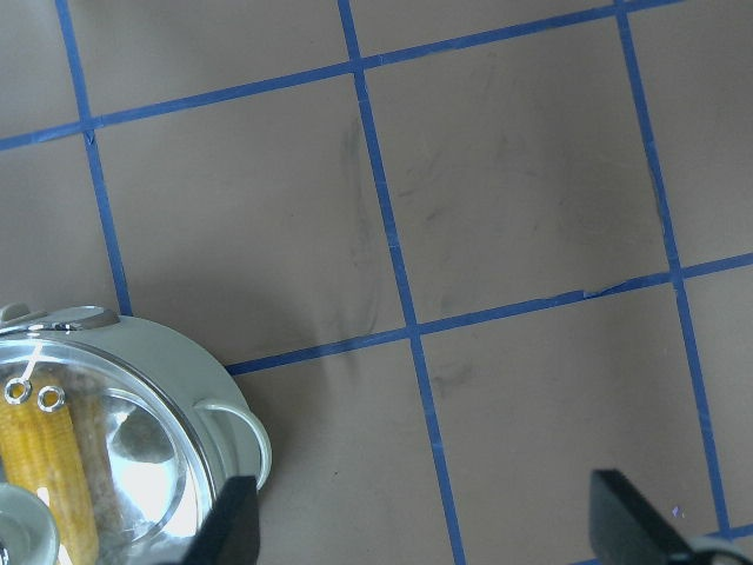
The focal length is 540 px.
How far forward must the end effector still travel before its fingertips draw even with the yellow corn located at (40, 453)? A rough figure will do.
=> Estimated 24cm.
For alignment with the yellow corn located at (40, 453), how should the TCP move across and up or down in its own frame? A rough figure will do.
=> Move the gripper 27cm left and 9cm down.
